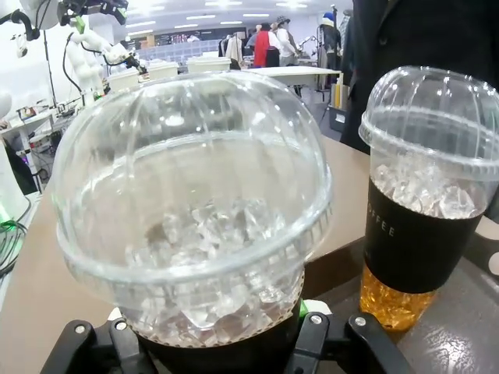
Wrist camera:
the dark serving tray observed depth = 162 mm.
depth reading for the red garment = 5374 mm.
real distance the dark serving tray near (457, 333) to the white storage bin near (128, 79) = 793 mm.
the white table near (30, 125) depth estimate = 1802 mm.
